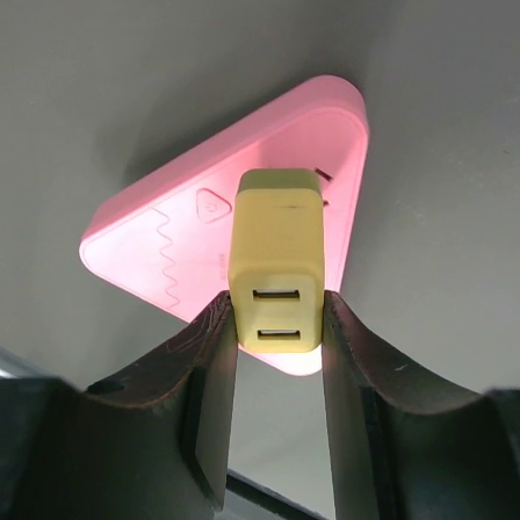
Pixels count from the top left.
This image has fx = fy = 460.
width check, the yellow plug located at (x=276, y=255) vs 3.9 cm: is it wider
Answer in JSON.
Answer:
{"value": false}
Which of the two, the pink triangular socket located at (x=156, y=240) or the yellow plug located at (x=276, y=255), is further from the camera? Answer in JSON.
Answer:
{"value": "pink triangular socket"}
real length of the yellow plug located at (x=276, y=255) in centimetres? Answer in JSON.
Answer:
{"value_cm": 5.8}
